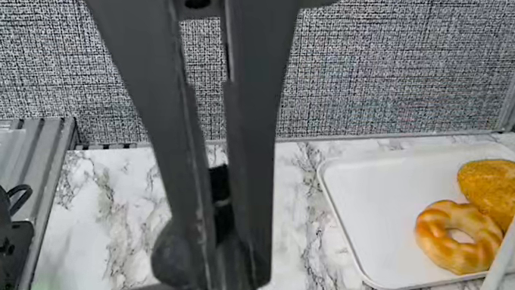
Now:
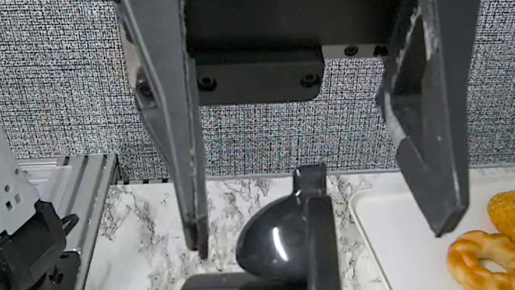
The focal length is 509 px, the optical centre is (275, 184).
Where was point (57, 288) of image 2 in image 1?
[8, 261]
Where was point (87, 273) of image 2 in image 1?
[41, 244]
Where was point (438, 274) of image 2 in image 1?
[406, 244]
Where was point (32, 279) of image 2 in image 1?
out of view
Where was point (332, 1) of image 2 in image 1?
moved
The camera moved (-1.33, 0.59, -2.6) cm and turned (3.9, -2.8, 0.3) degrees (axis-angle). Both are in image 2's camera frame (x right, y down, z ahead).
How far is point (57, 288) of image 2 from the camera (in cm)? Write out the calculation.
Same point in image 1: (8, 261)
Lens distortion: small, but non-square pixels can throw off triangulation
Estimated depth ≈ 60.8 cm
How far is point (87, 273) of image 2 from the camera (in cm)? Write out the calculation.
Same point in image 1: (41, 244)
Lens distortion: small, but non-square pixels can throw off triangulation
Estimated depth ≈ 64.8 cm
